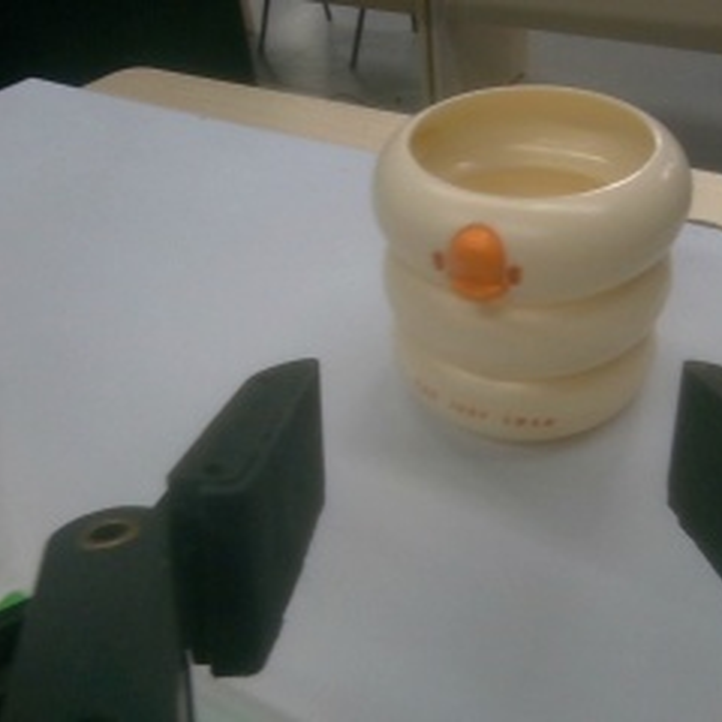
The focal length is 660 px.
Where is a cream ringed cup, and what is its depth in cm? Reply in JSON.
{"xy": [530, 257], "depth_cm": 18.0}
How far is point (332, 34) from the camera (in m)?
2.47
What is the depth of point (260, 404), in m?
0.09
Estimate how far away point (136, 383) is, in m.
0.28
